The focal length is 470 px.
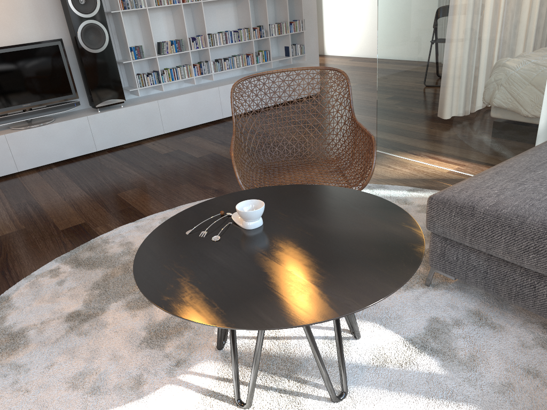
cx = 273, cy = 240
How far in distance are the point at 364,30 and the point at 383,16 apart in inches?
187

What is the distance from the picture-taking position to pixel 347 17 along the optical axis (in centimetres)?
749

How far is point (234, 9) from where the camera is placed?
479 centimetres

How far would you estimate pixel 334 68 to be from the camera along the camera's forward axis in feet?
8.61

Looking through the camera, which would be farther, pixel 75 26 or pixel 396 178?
pixel 75 26

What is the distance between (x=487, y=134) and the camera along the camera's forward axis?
8.89 ft

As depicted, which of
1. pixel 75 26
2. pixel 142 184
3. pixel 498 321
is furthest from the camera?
pixel 75 26

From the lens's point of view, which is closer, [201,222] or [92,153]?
[201,222]

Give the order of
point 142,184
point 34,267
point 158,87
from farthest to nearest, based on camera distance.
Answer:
point 158,87 > point 142,184 > point 34,267

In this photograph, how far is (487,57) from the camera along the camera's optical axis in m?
2.55

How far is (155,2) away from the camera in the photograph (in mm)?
4116

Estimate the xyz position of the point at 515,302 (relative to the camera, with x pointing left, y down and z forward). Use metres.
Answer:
(-0.82, 0.21, 1.60)

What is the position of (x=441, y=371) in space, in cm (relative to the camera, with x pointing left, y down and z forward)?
(-53, 42, 150)

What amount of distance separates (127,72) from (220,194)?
2.06 m

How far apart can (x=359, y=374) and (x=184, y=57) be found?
3905 mm

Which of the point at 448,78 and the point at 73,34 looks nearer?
the point at 448,78

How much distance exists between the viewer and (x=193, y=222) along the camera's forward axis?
5.13 feet

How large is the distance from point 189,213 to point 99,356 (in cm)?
63

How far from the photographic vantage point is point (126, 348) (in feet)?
5.73

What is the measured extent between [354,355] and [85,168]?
296 cm

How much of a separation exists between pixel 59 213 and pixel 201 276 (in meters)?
2.10

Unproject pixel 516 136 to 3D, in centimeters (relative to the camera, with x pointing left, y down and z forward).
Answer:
(-132, -57, 258)

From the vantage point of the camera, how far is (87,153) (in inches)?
160
